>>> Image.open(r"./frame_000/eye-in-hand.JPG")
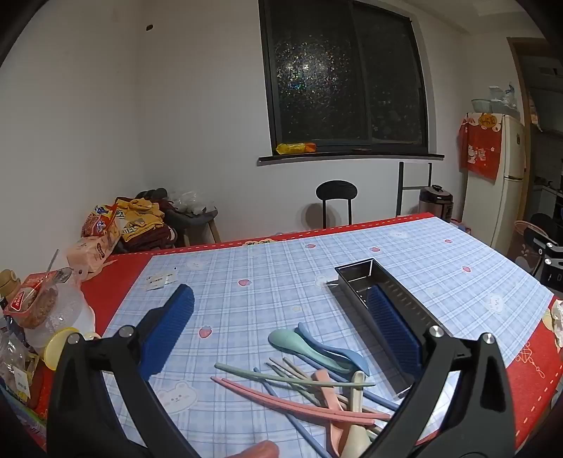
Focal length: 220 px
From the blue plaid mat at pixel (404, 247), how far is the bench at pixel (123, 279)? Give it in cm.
81.6 cm
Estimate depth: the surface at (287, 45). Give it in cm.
111.5 cm
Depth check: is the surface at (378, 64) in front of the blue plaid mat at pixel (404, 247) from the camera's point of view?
no
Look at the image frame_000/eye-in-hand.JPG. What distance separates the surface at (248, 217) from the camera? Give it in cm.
140.8 cm
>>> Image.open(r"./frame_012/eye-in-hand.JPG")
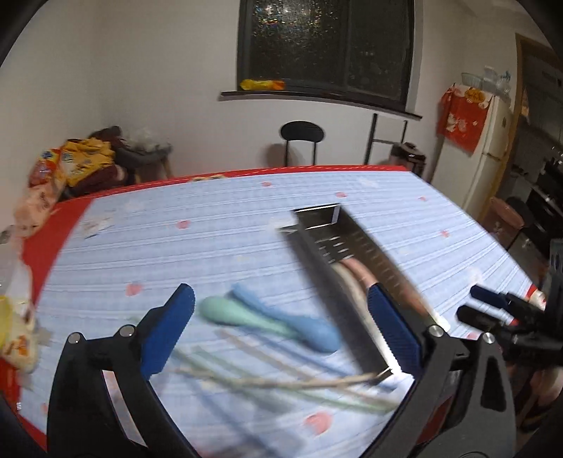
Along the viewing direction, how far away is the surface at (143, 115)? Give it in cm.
92.3 cm
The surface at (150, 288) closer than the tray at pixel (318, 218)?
yes
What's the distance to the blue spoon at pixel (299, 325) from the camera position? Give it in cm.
22.1 cm
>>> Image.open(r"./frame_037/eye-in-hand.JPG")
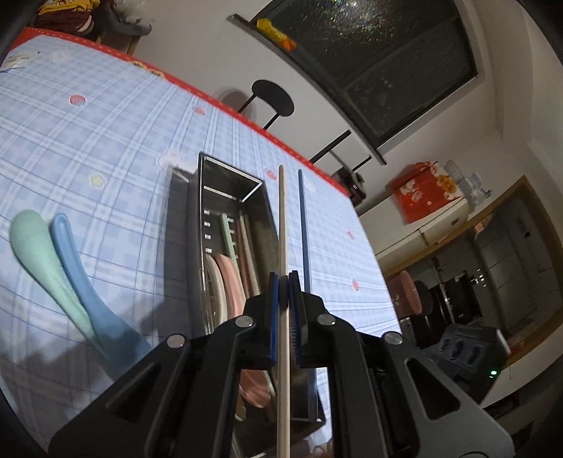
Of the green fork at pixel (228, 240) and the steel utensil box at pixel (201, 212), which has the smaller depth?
the steel utensil box
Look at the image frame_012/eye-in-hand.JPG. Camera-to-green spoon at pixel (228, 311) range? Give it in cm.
23.1 cm
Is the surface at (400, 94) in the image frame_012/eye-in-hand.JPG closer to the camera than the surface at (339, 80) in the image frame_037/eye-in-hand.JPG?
no
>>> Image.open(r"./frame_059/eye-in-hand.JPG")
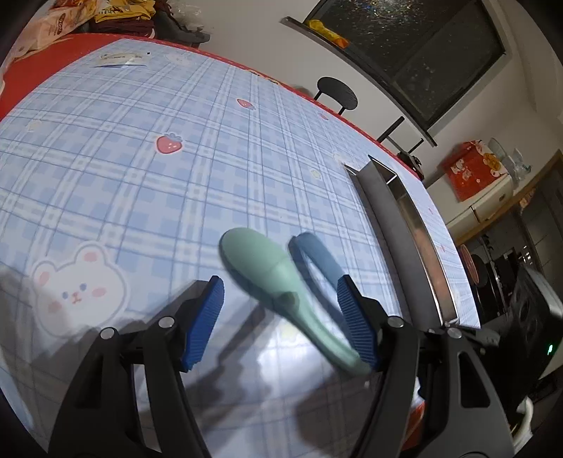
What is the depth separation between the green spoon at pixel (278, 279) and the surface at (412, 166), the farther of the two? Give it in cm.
112.4 cm
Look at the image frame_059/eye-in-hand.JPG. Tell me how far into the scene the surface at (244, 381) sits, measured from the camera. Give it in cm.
10.0 cm
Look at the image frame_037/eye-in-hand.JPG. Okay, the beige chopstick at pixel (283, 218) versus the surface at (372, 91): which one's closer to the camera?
the beige chopstick at pixel (283, 218)
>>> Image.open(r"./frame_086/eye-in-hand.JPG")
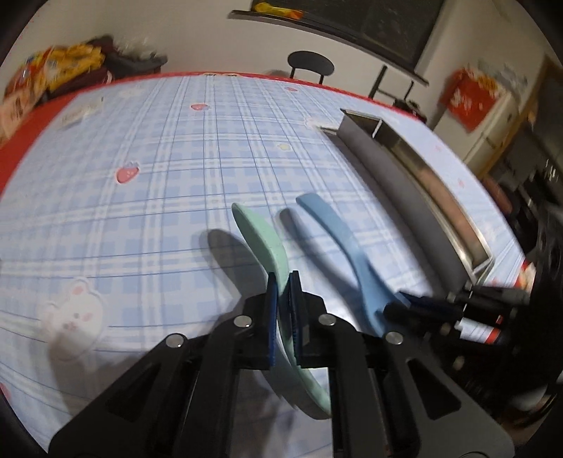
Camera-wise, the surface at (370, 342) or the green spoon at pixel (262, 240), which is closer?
the surface at (370, 342)
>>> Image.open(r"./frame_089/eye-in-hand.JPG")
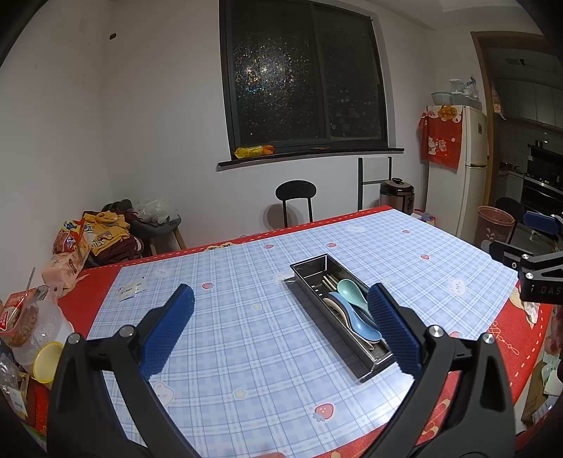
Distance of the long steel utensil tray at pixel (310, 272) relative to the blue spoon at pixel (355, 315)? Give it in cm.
17.1 cm
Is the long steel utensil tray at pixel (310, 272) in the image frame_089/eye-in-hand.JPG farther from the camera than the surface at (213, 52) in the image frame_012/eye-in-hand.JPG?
no
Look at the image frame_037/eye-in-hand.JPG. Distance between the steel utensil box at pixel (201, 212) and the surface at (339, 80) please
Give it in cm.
142.8 cm
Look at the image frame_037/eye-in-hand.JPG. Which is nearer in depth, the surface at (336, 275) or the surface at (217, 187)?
the surface at (217, 187)
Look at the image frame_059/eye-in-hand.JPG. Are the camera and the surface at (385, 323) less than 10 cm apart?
yes
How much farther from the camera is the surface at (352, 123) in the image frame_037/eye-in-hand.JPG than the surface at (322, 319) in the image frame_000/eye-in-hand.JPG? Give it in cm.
95.8 cm
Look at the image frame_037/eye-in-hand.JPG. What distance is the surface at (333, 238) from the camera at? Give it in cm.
44.4 cm
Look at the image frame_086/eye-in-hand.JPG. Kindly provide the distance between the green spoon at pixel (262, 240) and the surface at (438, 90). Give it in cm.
222.4 cm
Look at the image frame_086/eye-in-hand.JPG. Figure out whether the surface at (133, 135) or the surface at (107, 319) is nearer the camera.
the surface at (107, 319)
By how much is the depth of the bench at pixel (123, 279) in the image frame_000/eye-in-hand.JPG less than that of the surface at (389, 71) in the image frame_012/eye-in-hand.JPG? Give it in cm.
75.8 cm
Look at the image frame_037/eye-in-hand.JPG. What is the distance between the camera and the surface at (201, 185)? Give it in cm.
19.2 cm
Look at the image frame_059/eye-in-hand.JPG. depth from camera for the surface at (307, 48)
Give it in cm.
87.7 cm
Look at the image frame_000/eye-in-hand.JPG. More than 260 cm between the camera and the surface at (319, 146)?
no
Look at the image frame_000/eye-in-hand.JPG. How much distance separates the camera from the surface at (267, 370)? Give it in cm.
26.3 cm
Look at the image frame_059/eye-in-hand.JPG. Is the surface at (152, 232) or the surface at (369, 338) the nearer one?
the surface at (369, 338)
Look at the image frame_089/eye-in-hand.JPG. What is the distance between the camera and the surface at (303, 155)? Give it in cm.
143.4 cm
